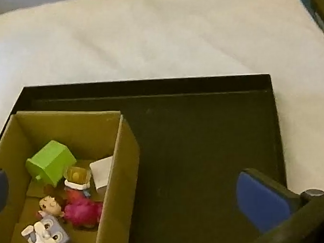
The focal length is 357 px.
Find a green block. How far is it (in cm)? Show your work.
Location: (51, 162)
Endpoints: (38, 150), (65, 177)
Size in the image = √((65 − 38)² + (177 − 150)²) = 38 px
True size ≈ 5.1 cm
Distance from the camera = focal length × true size ÷ size in the image = 357 × 5.1 ÷ 38 = 47.9 cm
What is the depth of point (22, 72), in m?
0.725
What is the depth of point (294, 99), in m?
0.502
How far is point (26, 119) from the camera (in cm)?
46.8
